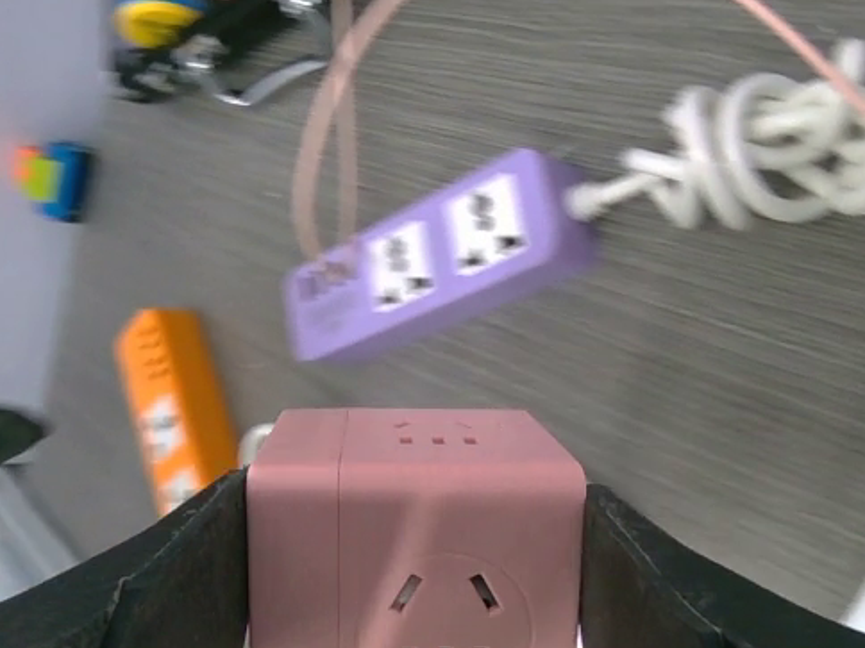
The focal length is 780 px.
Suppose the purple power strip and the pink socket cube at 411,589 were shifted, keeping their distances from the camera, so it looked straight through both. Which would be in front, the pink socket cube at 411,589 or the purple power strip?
The pink socket cube.
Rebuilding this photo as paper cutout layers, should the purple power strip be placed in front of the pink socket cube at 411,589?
No.
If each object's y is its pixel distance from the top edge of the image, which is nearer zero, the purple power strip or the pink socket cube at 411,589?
The purple power strip.
